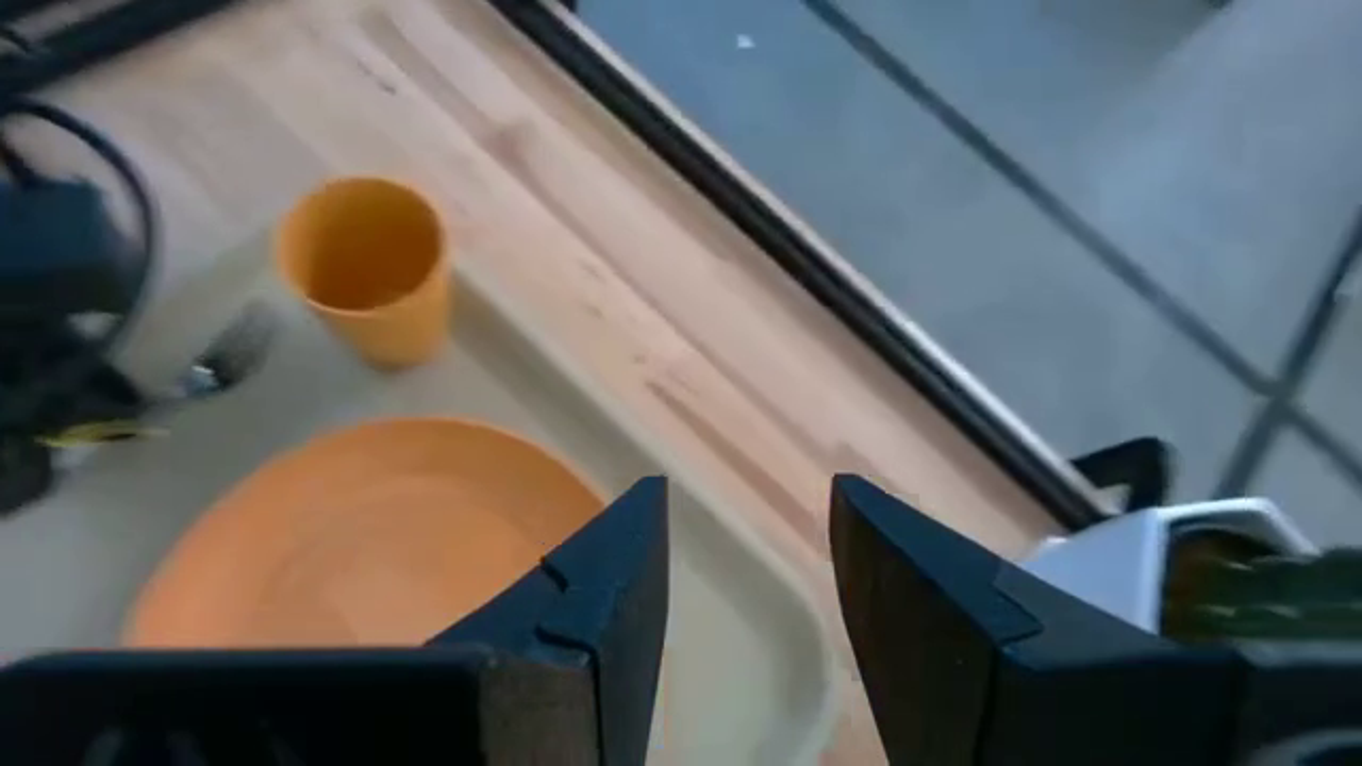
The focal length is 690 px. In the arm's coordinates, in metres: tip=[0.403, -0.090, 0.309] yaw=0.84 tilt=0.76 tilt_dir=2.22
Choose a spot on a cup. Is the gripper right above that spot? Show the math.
Cup: pixel (362, 235)
Where the gripper would land: (610, 621)
Gap right in the picture ≈ -0.148 m
Gap up in the picture ≈ 0.190 m
Picture right, in the arm's axes = (cos(yaw), sin(yaw)) = (cos(0.84), sin(0.84)) = (0.667, 0.745)
Picture up, in the arm's axes = (-sin(yaw), cos(yaw)) = (-0.745, 0.667)
Move = gap right * picture right + gap up * picture up = -0.148 * (0.667, 0.745) + 0.190 * (-0.745, 0.667) = (-0.240, 0.016) m
Goal = tip + move = (0.403, -0.090) + (-0.240, 0.016) = (0.163, -0.074) m
Distance to move = sqrt((-0.240)^2 + 0.016^2) = 0.241 m
Lined up (within 0.02 m)? 0.241 >= 0.02, so no
